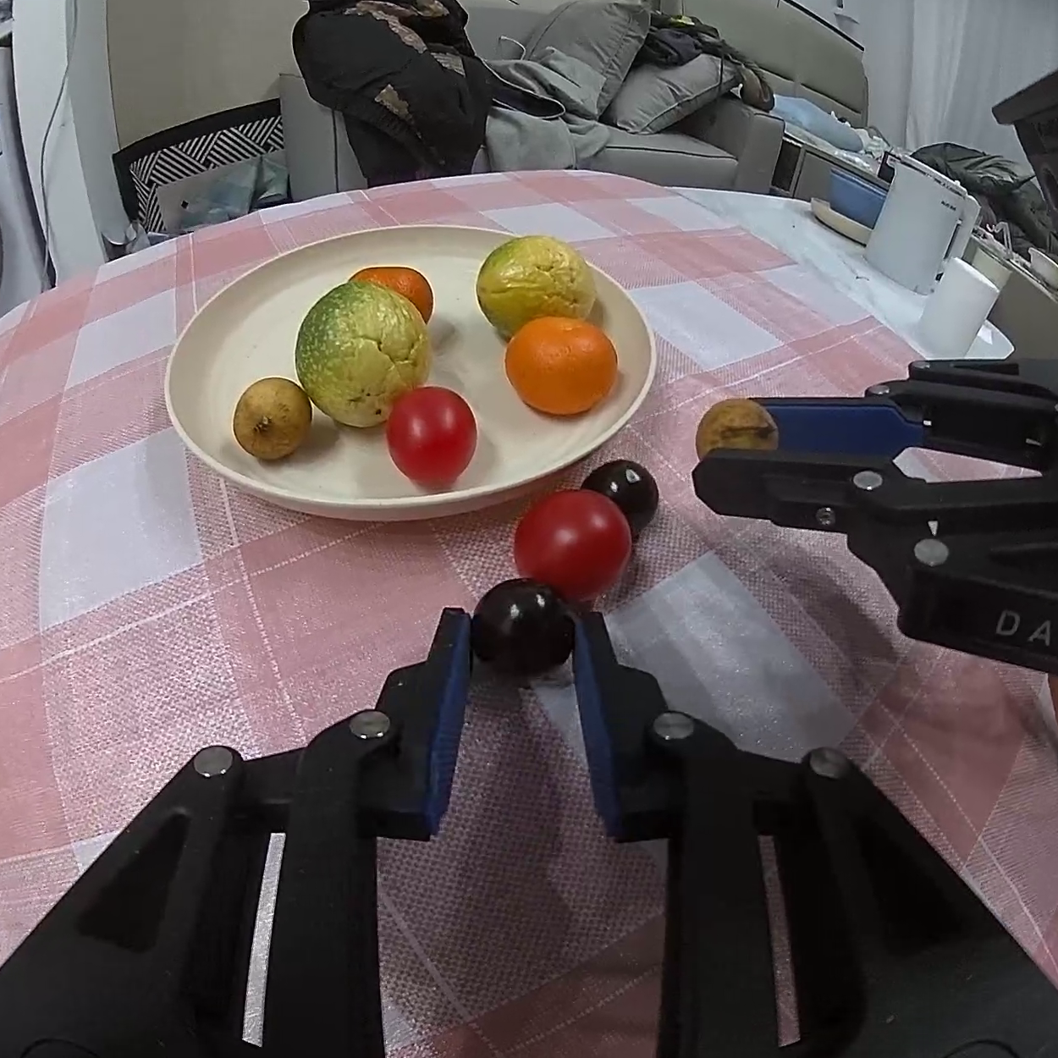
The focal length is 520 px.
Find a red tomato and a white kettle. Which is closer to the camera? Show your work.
Red tomato: at (570, 542), depth ≈ 12.9 cm
White kettle: at (928, 217), depth ≈ 56.5 cm
Depths: 12.9 < 56.5
Closer: red tomato
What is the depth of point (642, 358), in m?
0.19
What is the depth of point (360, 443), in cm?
17.6
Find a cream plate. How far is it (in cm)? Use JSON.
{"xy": [237, 340], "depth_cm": 20.1}
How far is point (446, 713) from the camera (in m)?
0.09
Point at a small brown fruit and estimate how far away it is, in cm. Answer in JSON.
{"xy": [274, 412], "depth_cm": 14.9}
